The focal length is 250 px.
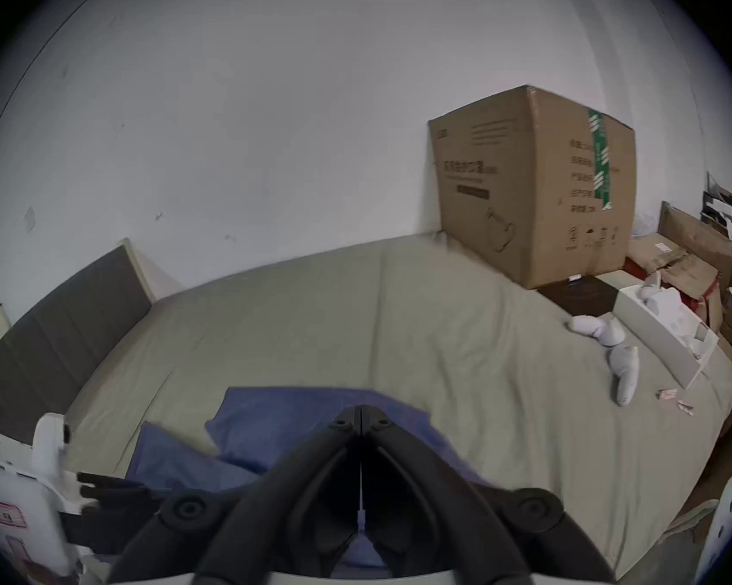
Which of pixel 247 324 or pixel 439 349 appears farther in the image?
pixel 247 324

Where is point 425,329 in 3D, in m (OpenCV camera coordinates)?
(0.118, 0.071, 0.474)

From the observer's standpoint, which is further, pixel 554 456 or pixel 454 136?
pixel 454 136

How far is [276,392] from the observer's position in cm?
37.8

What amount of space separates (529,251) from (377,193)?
65.0cm

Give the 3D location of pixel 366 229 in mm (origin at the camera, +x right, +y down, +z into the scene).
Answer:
(3, -271, 1029)

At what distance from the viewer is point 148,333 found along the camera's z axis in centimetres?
67.1

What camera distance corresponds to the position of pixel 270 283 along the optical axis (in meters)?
0.83

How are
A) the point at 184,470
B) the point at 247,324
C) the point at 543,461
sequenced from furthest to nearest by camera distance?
the point at 247,324, the point at 184,470, the point at 543,461

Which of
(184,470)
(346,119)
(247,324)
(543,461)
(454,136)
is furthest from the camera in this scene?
(346,119)

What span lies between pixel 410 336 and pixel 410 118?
0.88 metres

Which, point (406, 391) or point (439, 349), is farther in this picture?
point (439, 349)

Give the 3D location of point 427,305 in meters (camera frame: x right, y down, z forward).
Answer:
(0.139, 0.028, 0.547)

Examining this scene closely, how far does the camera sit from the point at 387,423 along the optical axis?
8.8cm

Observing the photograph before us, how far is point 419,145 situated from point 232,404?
1067 mm

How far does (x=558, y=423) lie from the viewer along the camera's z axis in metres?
0.24

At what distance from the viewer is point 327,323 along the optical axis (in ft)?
1.78

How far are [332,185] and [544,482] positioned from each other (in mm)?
1051

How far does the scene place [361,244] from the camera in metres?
1.03

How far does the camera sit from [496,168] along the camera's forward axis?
55.6 centimetres

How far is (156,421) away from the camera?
0.32m

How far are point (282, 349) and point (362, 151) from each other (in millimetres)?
806

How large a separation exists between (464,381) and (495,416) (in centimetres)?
7.7
